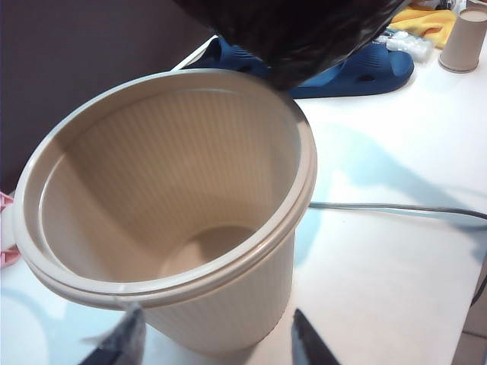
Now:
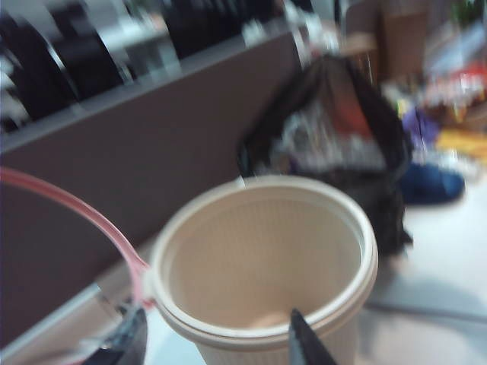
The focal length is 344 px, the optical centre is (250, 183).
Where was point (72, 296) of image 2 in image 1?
out of view
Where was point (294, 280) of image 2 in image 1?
[226, 191]
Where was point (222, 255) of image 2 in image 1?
[130, 171]
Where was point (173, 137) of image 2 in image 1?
[55, 16]
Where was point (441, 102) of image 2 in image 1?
out of view
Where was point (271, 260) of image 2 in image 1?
[195, 171]
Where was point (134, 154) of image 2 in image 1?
[1, 43]
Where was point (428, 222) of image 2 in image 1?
[374, 112]
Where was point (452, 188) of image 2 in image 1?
[400, 72]
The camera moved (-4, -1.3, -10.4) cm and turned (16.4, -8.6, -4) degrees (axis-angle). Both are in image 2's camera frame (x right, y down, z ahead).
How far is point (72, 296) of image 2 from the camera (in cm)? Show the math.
In image 1: out of view, so can't triangulate
Depth ≈ 69.1 cm
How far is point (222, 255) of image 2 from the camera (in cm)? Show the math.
In image 1: (130, 171)
Lens distortion: small
Without the rotation = (130, 171) rotated by (-16.4, 8.6, 4) degrees = (181, 263)
Shift in x = 181 - 222 = -41 px
Pixels from centre = 181 - 250 = -69 px
Depth = (focal length × move right - pixels from centre × move ahead) / shift = (344 × (-4) - (-69) × (-10.4)) / (-41) = (-1376 - 717.6) / (-41) = -2093.6 / (-41) = 51.1 cm
